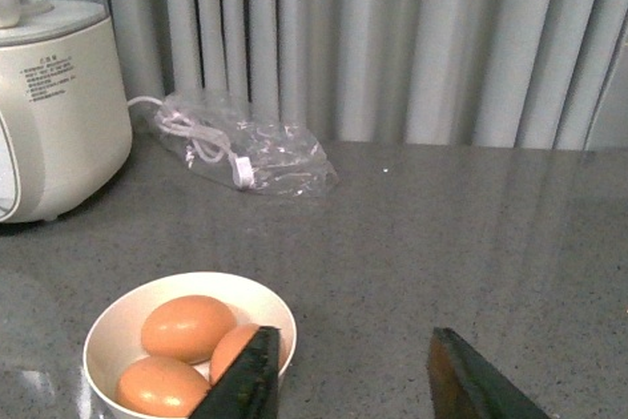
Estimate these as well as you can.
The round white bowl @ (x=116, y=322) within 0.4 m of the fingers' ends? Reply YES or NO. Answer: YES
